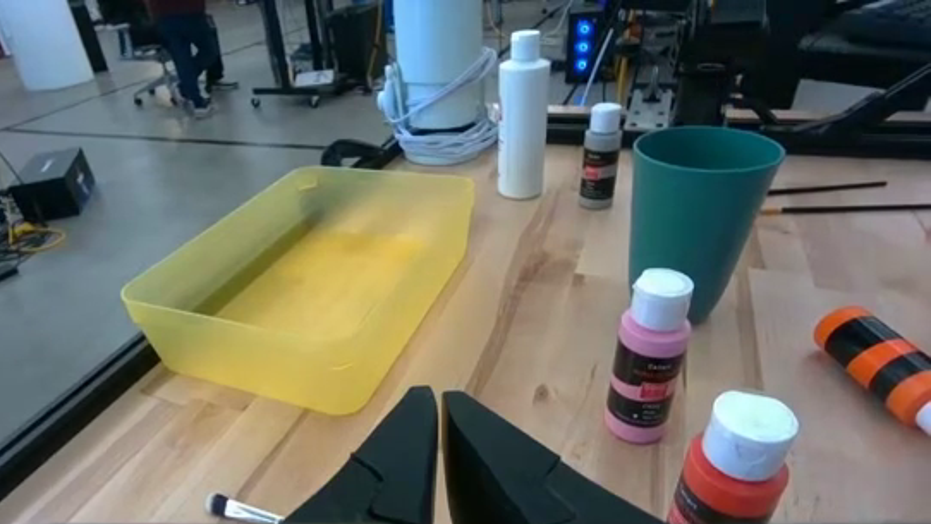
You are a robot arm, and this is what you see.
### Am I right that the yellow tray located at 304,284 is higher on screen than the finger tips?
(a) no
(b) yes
(b)

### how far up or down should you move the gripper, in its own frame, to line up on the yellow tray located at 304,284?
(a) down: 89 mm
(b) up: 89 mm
(a)

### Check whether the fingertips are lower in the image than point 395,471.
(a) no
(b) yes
(a)

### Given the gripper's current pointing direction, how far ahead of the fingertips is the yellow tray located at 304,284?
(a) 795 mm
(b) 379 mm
(b)

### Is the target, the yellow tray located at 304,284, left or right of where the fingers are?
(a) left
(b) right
(a)

